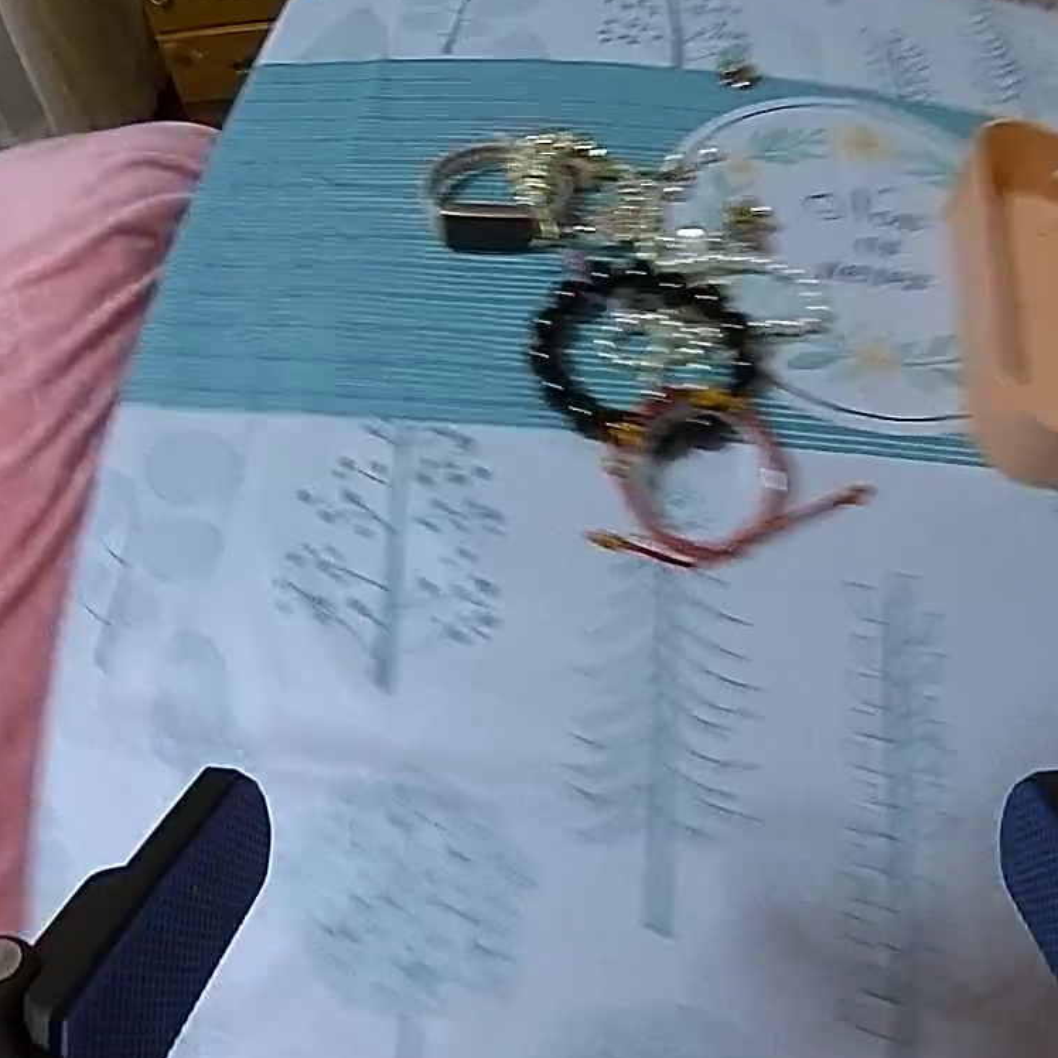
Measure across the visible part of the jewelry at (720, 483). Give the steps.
Actual size ≈ 8.9 cm
Edges: (606, 457), (834, 510)
Size in pixels = √((834 - 606)² + (510 - 457)²) = 234 px
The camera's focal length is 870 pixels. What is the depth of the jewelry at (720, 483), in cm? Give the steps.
Depth = focal length × actual size / size in pixels = 870 × 8.9 / 234 = 33.1 cm
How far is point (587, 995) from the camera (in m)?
0.260
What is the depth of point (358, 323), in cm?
35.3
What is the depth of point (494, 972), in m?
0.261
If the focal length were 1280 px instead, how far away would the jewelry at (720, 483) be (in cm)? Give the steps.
Depth = focal length × actual size / size in pixels = 1280 × 8.9 / 234 = 48.7 cm
